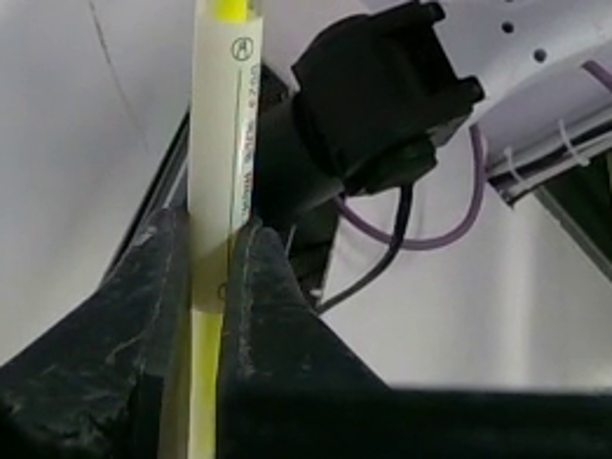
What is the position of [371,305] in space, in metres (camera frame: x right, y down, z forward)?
(0.042, 0.049, 0.614)

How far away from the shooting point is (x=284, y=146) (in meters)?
0.504

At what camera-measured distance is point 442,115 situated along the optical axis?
45.9cm

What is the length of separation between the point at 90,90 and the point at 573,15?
256 millimetres

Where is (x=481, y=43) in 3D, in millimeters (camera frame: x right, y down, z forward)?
(89, -95, 467)

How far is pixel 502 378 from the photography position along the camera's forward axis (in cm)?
70.6

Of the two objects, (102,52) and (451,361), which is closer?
(102,52)

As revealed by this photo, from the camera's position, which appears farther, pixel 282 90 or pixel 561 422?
pixel 282 90

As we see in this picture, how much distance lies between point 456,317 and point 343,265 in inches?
4.90

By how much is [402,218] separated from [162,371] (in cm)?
51.0

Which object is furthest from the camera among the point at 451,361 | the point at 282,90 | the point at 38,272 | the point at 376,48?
the point at 451,361

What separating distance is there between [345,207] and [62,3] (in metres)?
0.242

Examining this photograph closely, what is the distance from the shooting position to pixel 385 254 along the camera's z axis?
2.090 feet

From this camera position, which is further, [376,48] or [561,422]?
[376,48]

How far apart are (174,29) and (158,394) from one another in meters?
0.518

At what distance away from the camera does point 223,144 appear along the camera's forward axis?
14.2 centimetres

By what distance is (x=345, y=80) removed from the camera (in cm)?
46.8

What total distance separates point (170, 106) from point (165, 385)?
0.465 metres

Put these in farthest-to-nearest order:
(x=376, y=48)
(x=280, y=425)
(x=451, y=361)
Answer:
(x=451, y=361)
(x=376, y=48)
(x=280, y=425)

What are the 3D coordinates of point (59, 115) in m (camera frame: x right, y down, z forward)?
(-0.127, -0.058, 0.464)

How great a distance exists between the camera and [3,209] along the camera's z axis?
1.355 ft

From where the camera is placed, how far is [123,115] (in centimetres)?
50.2

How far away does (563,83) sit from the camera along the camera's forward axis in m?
0.790
